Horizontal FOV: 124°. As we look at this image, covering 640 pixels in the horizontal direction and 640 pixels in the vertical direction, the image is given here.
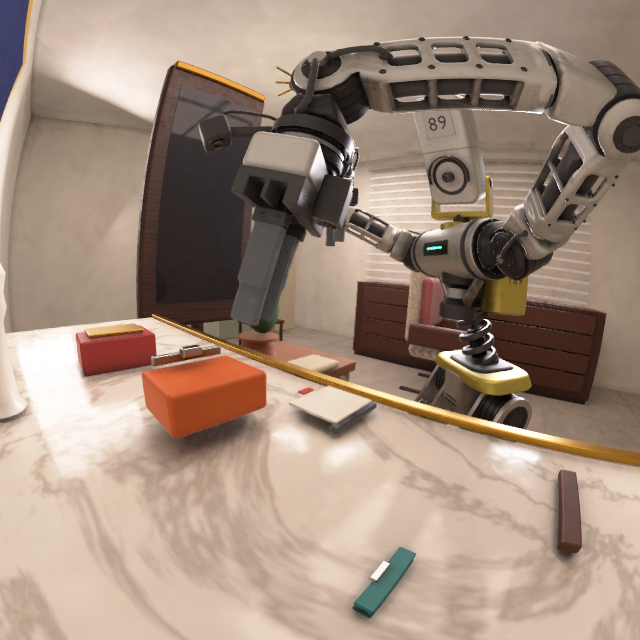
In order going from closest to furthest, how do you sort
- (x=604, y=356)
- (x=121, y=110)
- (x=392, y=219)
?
(x=121, y=110), (x=604, y=356), (x=392, y=219)

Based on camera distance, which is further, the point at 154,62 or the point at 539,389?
the point at 539,389

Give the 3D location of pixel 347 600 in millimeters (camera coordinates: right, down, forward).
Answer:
(17, 178, 127)

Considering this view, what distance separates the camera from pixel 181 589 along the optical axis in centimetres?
11.9

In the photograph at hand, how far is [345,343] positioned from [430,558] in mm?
4362

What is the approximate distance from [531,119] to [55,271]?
5710mm

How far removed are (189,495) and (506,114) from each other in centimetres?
375.4

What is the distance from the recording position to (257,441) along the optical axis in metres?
0.319

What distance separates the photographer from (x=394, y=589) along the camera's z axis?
134 mm

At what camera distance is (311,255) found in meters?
5.355

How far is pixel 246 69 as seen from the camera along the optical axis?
200.4 cm

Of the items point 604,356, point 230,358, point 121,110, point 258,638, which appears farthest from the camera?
point 604,356

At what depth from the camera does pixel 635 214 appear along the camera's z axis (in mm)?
1994

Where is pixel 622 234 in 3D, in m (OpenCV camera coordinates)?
(3.746, -1.059, 2.177)

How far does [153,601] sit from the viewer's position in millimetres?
103

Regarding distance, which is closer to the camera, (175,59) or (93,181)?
(175,59)

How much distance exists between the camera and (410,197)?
3923 millimetres

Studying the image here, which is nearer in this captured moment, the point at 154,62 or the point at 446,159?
the point at 446,159

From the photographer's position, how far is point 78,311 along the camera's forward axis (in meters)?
2.825

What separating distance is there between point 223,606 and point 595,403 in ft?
12.110

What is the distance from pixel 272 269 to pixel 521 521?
30.3cm

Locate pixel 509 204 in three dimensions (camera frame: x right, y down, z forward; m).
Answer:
(2.496, -1.521, 3.144)

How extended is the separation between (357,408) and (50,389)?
503mm
